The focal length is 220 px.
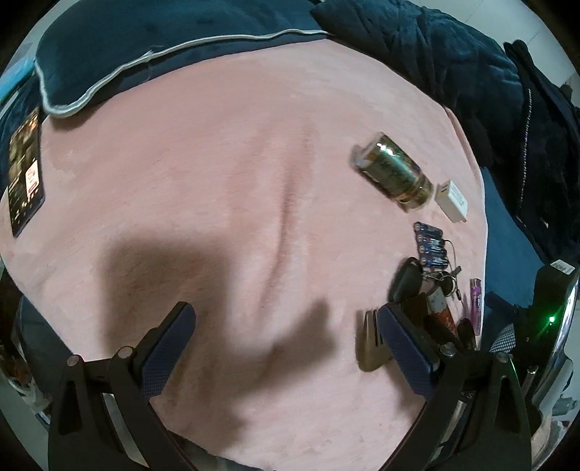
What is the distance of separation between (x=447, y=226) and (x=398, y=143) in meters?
0.130

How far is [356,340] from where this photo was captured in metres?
0.155

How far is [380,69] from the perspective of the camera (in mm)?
362

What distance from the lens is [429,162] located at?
27.3 cm

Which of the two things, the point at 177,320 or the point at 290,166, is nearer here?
the point at 177,320

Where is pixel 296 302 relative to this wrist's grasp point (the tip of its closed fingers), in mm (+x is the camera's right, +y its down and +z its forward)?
(5, 7, 20)

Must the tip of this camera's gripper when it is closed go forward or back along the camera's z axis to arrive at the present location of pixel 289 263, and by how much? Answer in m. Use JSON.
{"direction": "forward", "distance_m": 0.026}

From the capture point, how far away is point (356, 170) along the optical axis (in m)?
0.209

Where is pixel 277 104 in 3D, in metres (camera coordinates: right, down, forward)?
(-0.013, -0.146, 0.206)

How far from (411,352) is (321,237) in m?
0.114

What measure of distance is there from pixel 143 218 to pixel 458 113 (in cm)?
67.0

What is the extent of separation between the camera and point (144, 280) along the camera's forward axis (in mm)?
121

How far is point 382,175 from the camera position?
0.628ft

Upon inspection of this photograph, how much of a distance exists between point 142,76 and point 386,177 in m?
0.276

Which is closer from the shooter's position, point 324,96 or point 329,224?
point 329,224

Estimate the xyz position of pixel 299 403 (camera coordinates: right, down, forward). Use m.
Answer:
(0.007, 0.116, 0.129)

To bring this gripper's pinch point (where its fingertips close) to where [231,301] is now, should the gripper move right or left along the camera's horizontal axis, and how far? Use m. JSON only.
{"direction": "left", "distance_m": 0.037}

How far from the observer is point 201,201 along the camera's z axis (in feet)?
0.485

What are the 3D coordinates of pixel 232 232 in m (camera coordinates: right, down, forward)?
(-0.039, -0.006, 0.149)

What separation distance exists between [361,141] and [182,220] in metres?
0.207

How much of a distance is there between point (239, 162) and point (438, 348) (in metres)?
0.176

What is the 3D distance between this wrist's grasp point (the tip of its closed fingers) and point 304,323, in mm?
30

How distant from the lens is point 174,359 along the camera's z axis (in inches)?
3.12

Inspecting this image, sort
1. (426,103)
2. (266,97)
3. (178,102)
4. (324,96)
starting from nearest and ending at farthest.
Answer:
(178,102)
(266,97)
(324,96)
(426,103)

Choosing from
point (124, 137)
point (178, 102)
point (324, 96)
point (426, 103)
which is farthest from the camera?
point (426, 103)

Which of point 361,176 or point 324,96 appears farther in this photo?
point 324,96

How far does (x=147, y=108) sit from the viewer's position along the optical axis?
0.152m
